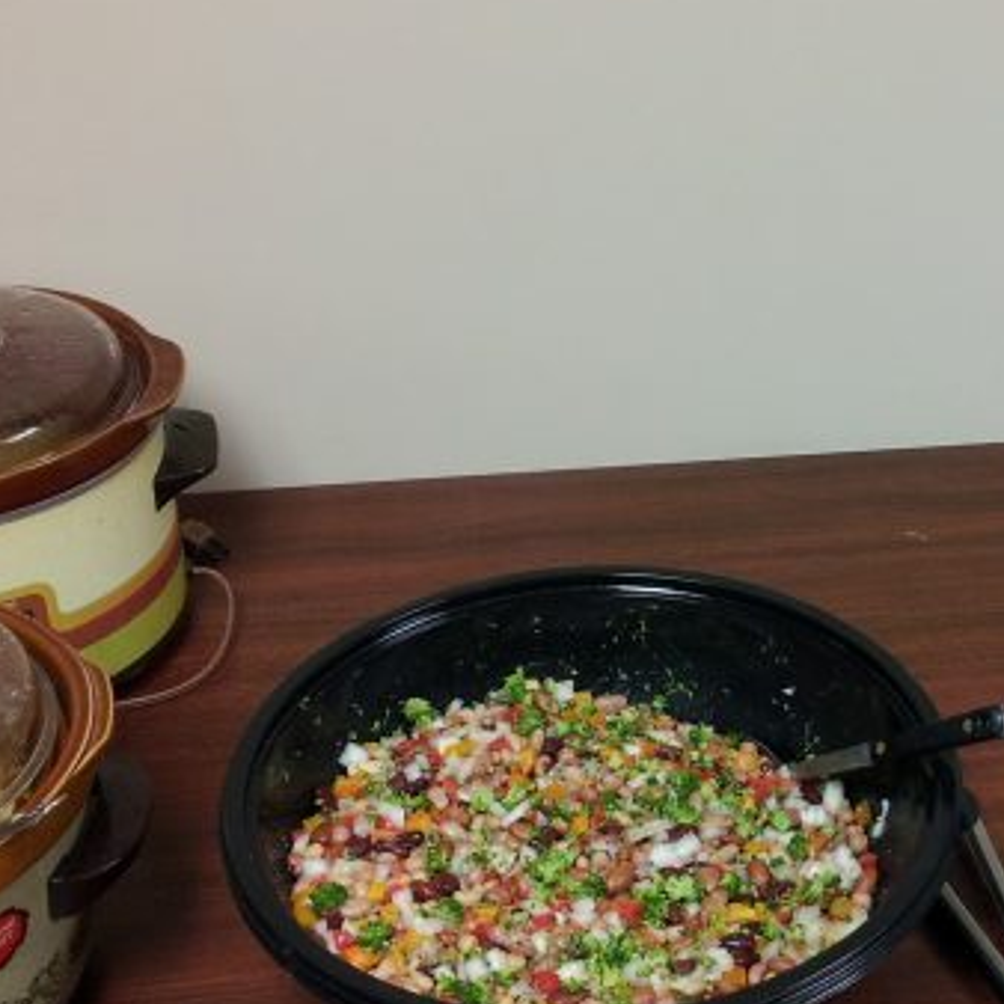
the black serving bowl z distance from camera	157 centimeters
